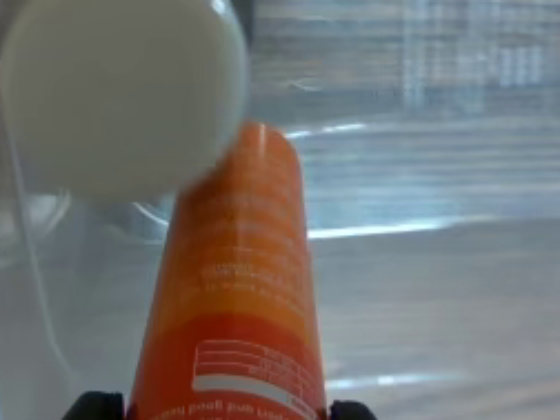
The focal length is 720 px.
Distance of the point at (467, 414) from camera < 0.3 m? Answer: Yes.
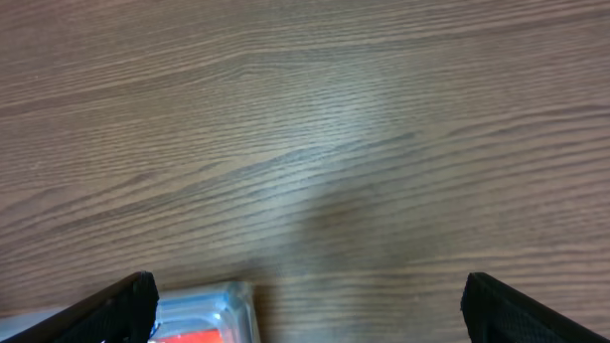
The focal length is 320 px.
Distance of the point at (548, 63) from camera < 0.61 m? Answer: Yes.
